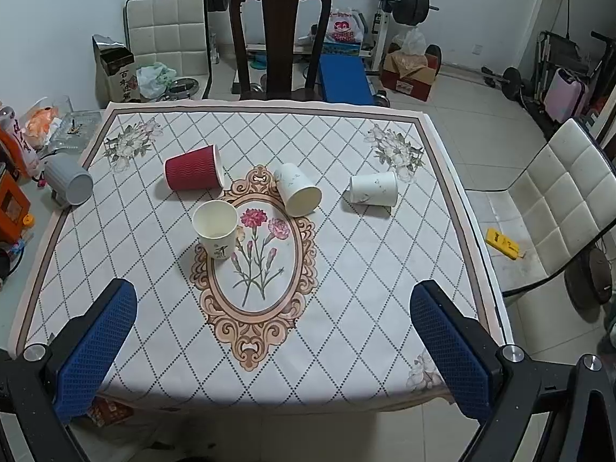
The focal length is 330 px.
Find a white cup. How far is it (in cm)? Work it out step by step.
Position in the image: (215, 226)
Edges: (210, 257), (216, 199)
Size in pixels = √((216 − 210)² + (257 − 199)²) = 58 px
Physical size ≈ 9.7 cm
Distance = focal length × physical size / size in pixels = 330 × 9.7 / 58 = 55.2 cm
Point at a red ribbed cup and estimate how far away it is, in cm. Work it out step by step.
Position in the image: (192, 169)
Edges: (194, 149), (194, 190)
Size in pixels = 190 − 149 = 41 px
Physical size ≈ 7.7 cm
Distance = focal length × physical size / size in pixels = 330 × 7.7 / 41 = 62.0 cm
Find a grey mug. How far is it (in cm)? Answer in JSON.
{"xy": [70, 184], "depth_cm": 56.8}
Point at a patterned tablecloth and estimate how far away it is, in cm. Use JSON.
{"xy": [147, 252], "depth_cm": 55.5}
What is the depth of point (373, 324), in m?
0.48
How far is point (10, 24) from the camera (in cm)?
60.9
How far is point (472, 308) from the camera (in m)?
0.48
